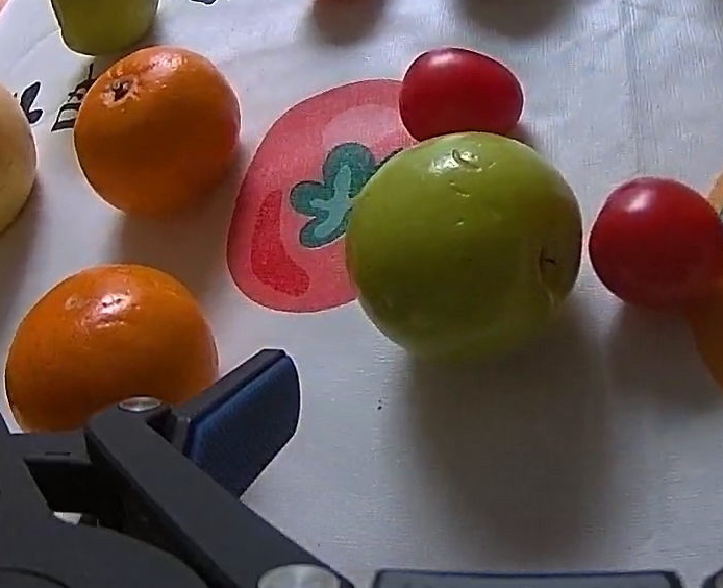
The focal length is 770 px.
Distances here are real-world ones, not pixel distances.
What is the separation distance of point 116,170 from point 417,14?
0.12 meters

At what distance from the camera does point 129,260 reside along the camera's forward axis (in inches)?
10.48

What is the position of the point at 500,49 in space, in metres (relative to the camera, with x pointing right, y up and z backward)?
(0.044, 0.079, -0.240)

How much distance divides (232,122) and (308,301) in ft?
0.22

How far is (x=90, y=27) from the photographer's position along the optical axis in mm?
311

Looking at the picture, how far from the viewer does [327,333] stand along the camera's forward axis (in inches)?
8.61

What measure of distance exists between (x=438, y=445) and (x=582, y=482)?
0.04 metres

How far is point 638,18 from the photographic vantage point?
22.3 cm

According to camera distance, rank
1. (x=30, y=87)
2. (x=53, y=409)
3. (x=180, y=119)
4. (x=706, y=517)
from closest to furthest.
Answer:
(x=706, y=517) → (x=53, y=409) → (x=180, y=119) → (x=30, y=87)

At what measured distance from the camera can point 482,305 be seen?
0.544 feet

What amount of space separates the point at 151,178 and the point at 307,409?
91 millimetres

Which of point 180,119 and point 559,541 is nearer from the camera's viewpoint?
point 559,541

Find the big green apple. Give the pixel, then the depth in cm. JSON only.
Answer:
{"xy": [465, 245], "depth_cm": 16.3}

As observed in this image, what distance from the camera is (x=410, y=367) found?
203mm

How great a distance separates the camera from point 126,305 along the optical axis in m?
0.20

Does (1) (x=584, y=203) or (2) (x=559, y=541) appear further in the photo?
(1) (x=584, y=203)

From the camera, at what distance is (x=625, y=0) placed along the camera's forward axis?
0.23 m

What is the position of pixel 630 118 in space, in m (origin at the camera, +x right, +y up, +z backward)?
(0.076, 0.050, -0.208)
